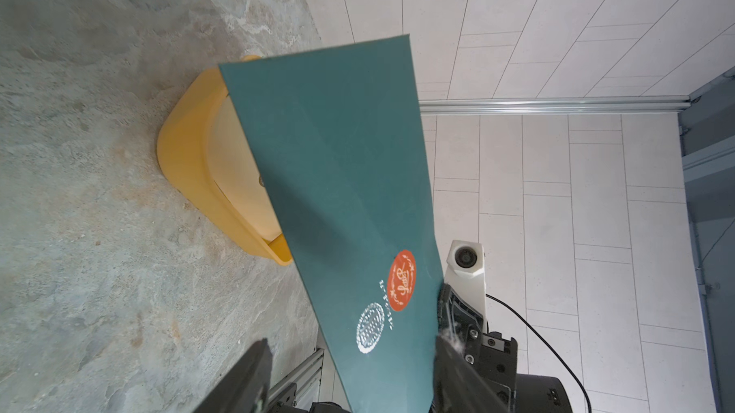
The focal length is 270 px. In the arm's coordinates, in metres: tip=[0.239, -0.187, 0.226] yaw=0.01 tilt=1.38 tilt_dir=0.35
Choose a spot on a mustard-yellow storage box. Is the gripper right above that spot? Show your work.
Mustard-yellow storage box: pixel (185, 150)
Spot straight below the gripper: (325, 341)
Error right in the picture ≈ 0.111 m, after correcting for the viewing angle (in raw pixels, the point is left of the landing spot)
Error up in the picture ≈ 0.066 m
Picture right, in the arm's axes = (cos(yaw), sin(yaw)) = (cos(0.01), sin(0.01)) = (1.000, 0.010)
Picture up, in the arm's axes = (-sin(yaw), cos(yaw)) = (-0.010, 1.000)
Move = error right · picture right + error up · picture up = 0.111 · (1.000, 0.010) + 0.066 · (-0.010, 1.000) = (0.110, 0.067) m
New position = tip + move = (0.239, -0.187) + (0.110, 0.067) = (0.349, -0.120) m
Distance to move = √(0.110² + 0.067²) = 0.129 m
Lined up (within 0.02 m)? 0.129 ≥ 0.02, so no
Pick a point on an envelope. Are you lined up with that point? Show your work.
Envelope: pixel (346, 192)
Spot straight below the gripper: (325, 341)
Error right in the picture ≈ 0.019 m
Error up in the picture ≈ 0.048 m
Picture right, in the arm's axes = (cos(yaw), sin(yaw)) = (cos(0.01), sin(0.01)) = (1.000, 0.010)
Picture up, in the arm's axes = (-sin(yaw), cos(yaw)) = (-0.010, 1.000)
Move = error right · picture right + error up · picture up = 0.019 · (1.000, 0.010) + 0.048 · (-0.010, 1.000) = (0.019, 0.048) m
New position = tip + move = (0.239, -0.187) + (0.019, 0.048) = (0.258, -0.139) m
Distance to move = √(0.019² + 0.048²) = 0.052 m
Lined up (within 0.02 m)? 0.052 ≥ 0.02, so no
